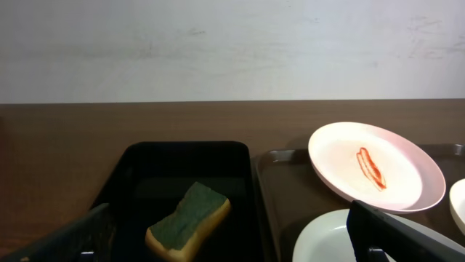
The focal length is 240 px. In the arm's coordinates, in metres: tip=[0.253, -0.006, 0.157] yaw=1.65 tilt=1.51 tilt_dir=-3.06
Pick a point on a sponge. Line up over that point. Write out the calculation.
Sponge: pixel (189, 222)
Spot straight below the gripper: below the image
Error right in the image ≈ -0.046 m
Error up in the image ≈ 0.111 m
Image right, in the arm's axes = (cos(yaw), sin(yaw)) = (cos(1.65), sin(1.65)) = (-0.079, 0.997)
Image up, in the arm's axes = (-sin(yaw), cos(yaw)) = (-0.997, -0.079)
Move = error right × image right + error up × image up = -0.046 × (-0.079, 0.997) + 0.111 × (-0.997, -0.079) = (-0.107, -0.055) m
Goal = tip + move = (0.253, -0.006) + (-0.107, -0.055) = (0.146, -0.061) m
Distance to move = √((-0.107)² + (-0.055)²) = 0.120 m
Lined up already (within 0.02 m)? 0.120 ≥ 0.02, so no
